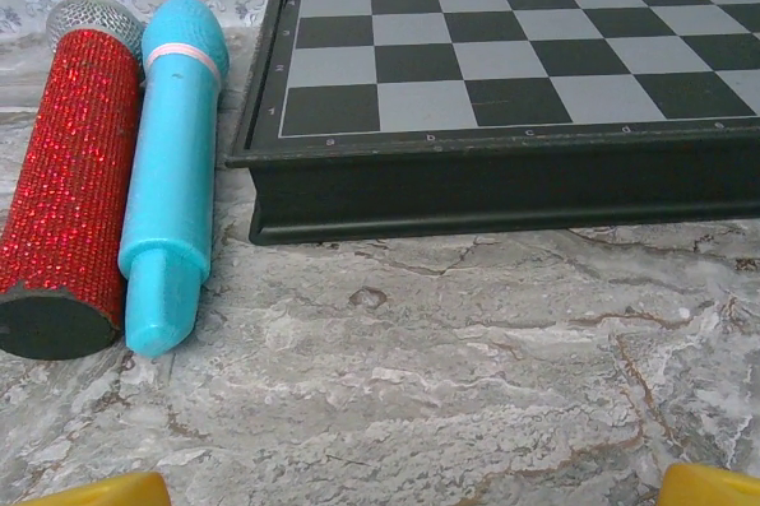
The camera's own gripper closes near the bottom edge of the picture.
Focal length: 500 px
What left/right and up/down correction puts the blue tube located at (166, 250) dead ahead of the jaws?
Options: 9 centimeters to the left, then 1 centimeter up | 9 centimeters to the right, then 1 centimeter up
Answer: 9 centimeters to the left, then 1 centimeter up
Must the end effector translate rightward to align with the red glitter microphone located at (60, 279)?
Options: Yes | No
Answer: No
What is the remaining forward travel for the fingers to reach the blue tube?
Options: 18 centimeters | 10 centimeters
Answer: 10 centimeters
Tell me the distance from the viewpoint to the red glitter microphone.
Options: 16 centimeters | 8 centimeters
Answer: 16 centimeters
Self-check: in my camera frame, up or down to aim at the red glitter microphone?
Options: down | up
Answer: up
